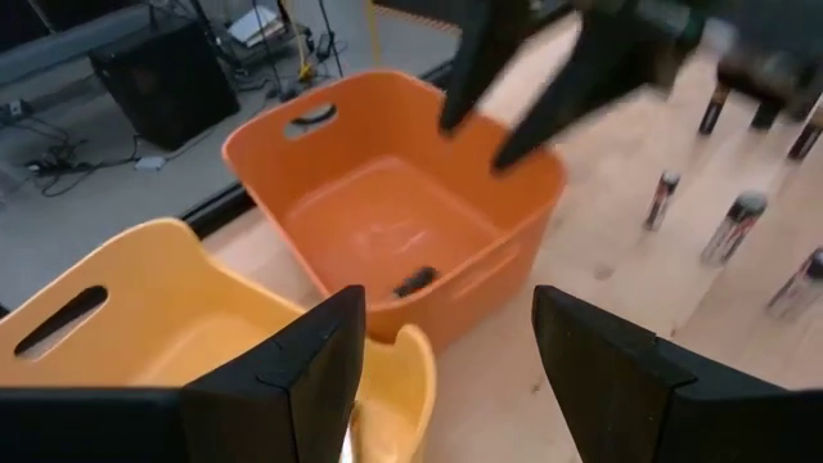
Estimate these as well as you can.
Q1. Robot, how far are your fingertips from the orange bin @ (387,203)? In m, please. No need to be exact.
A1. 0.23 m

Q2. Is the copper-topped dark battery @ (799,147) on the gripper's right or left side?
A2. right

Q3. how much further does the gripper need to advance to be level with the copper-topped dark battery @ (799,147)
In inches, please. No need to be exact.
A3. 8 in

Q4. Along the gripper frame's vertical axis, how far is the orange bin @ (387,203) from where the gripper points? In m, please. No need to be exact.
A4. down: 0.03 m

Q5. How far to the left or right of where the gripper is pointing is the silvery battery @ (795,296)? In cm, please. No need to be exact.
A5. right: 18 cm

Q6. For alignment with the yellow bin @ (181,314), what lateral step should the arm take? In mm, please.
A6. left: 156 mm

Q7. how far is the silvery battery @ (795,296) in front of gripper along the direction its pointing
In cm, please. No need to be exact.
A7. 9 cm

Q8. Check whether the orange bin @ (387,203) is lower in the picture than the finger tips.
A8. no

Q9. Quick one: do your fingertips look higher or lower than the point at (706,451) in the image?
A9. higher

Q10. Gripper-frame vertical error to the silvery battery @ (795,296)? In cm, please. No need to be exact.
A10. down: 5 cm

